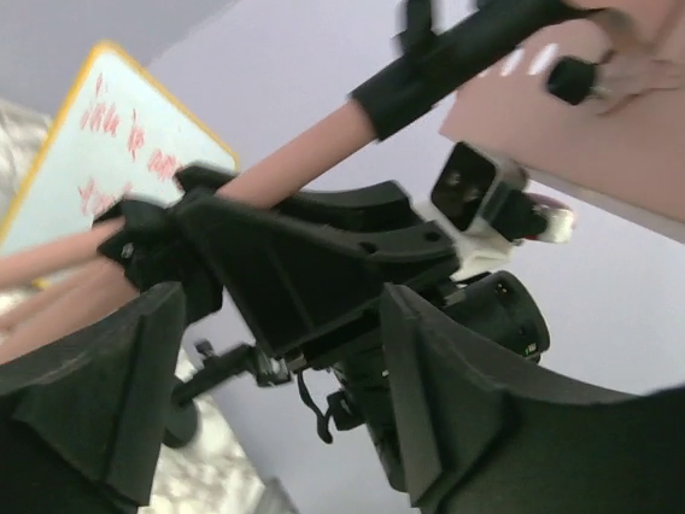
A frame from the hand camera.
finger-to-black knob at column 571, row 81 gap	5.8 inches
